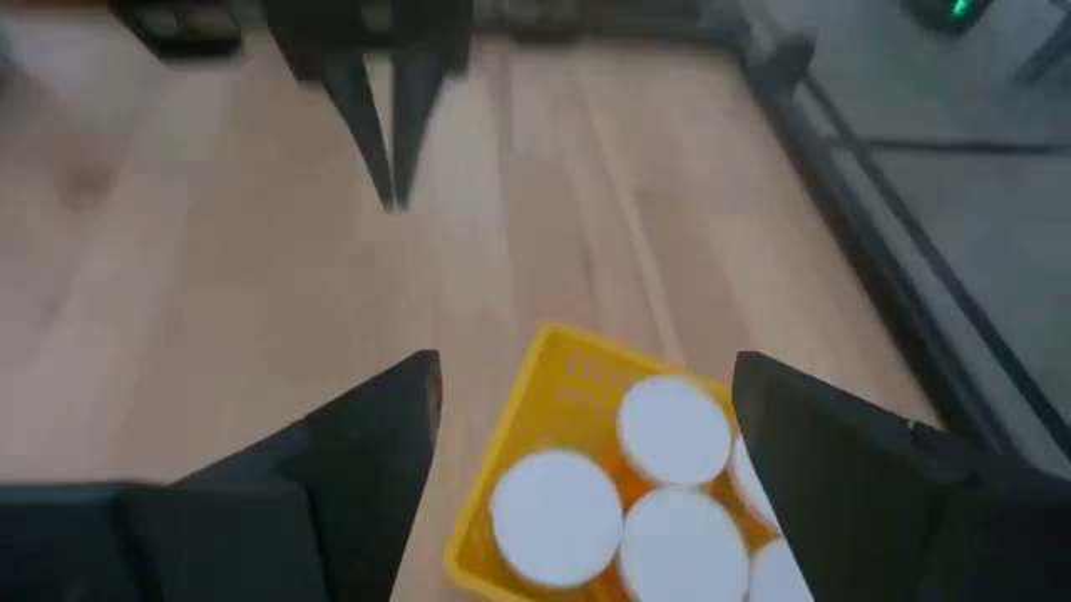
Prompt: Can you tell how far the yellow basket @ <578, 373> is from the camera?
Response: Maybe 0.254 m.

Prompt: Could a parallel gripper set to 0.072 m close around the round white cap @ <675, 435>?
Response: Yes.

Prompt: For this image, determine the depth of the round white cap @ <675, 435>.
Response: Estimated at 0.210 m.

